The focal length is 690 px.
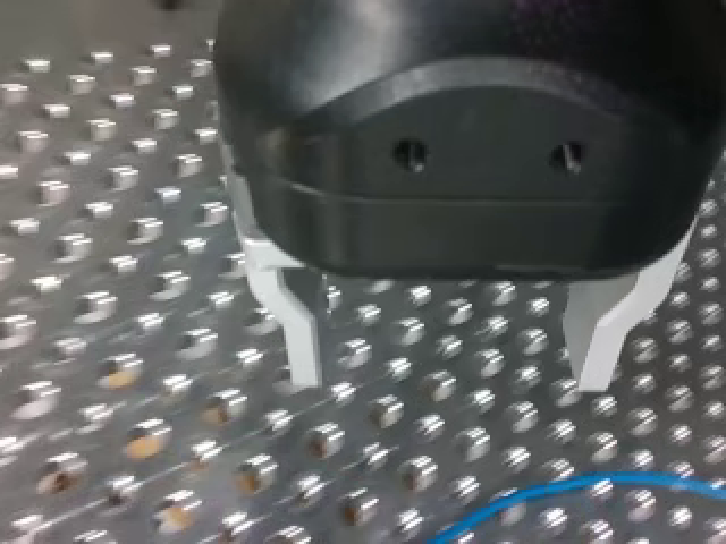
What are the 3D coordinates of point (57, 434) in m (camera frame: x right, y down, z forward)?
(-0.074, 0.040, 0.173)

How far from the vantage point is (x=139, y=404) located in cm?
18.2

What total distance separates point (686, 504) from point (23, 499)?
184 millimetres

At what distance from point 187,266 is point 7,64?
0.09m

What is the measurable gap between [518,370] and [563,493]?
3.9 cm

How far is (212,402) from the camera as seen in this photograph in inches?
7.33

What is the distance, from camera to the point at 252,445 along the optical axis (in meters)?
0.18

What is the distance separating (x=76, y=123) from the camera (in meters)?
0.22

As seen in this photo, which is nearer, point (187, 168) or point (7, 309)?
point (7, 309)

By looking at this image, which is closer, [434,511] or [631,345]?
[434,511]

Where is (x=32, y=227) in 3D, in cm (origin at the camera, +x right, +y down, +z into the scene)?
(-9.0, -1.2, 19.9)

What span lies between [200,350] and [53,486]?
48 mm

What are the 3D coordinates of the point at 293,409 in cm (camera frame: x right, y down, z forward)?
(-1.9, 3.8, 19.1)

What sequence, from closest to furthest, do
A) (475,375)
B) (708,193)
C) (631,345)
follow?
(475,375), (631,345), (708,193)

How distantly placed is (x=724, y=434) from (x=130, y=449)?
0.19 meters

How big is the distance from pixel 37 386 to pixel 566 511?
0.15m

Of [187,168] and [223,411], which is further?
[187,168]

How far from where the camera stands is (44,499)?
0.17 metres

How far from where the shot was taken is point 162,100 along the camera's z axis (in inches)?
9.15

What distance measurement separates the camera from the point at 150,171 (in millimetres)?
218

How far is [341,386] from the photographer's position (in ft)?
0.65

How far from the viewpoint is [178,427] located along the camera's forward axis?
0.594 ft

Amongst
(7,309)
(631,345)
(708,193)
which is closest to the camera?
(7,309)
